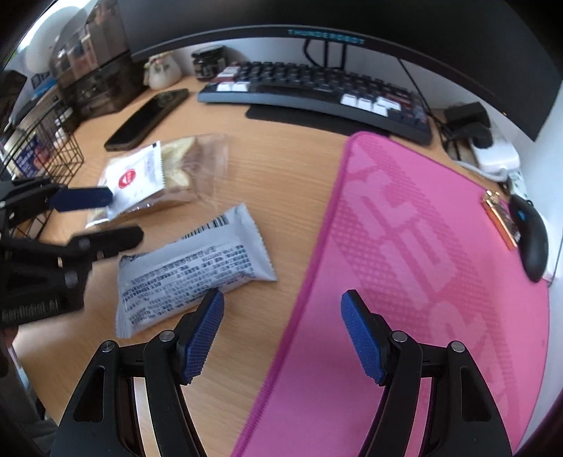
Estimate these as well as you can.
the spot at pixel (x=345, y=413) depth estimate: 9.0 centimeters
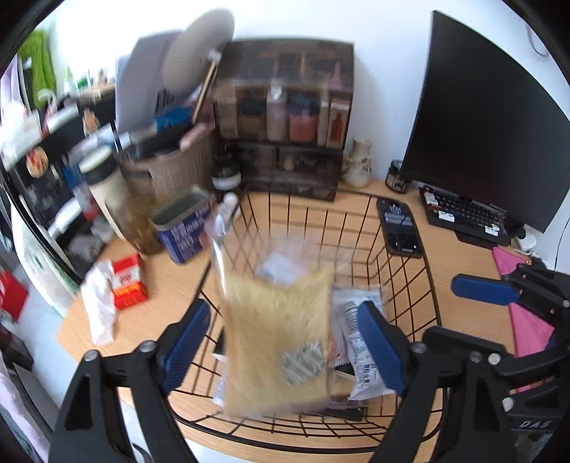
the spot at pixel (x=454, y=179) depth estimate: 30.9 centimeters
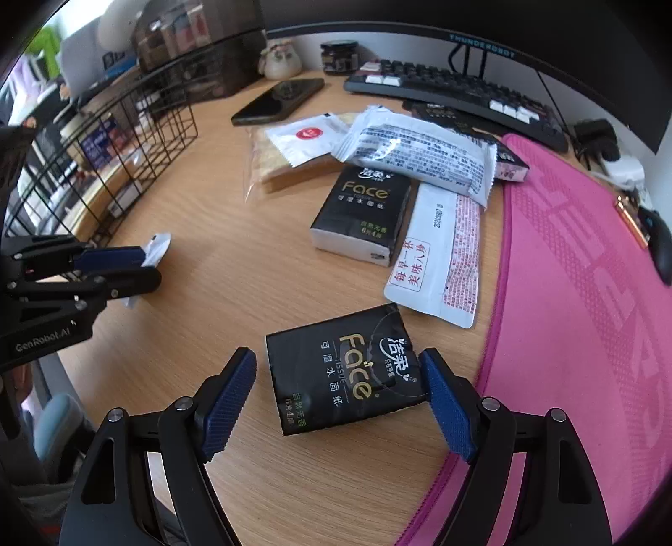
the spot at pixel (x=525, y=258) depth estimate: 13.8 centimeters
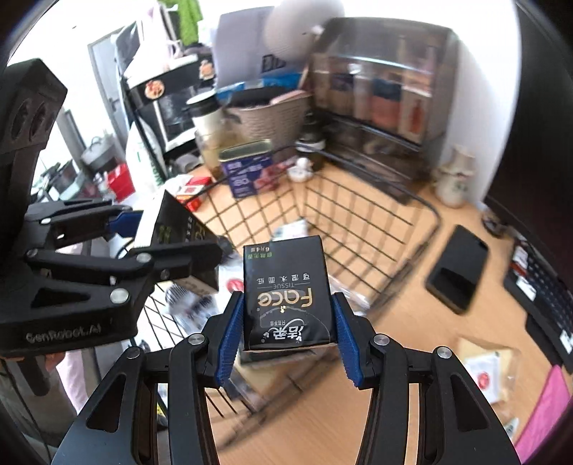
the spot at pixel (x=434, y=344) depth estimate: 19.5 centimeters
